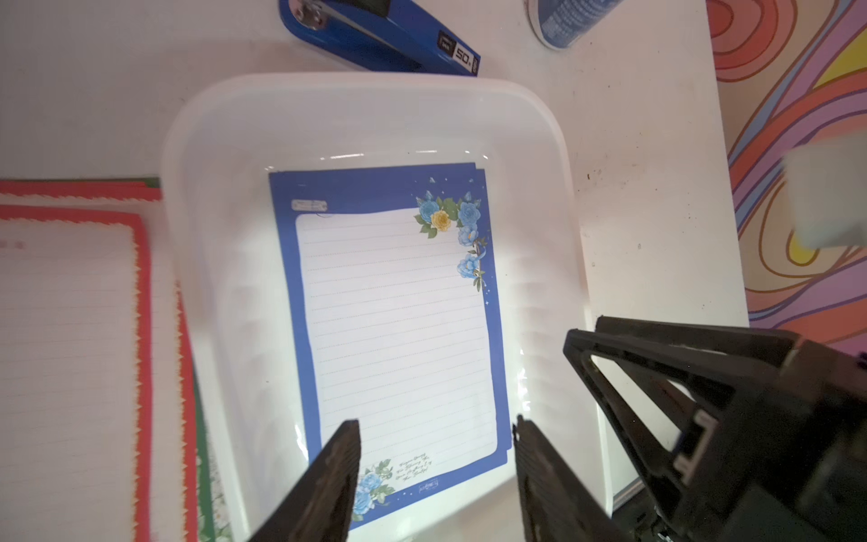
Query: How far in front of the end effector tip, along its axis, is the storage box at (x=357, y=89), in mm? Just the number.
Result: 134
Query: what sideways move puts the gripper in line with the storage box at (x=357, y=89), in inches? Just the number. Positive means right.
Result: -1.8
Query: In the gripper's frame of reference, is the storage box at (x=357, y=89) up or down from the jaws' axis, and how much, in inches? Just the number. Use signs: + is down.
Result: -3.7
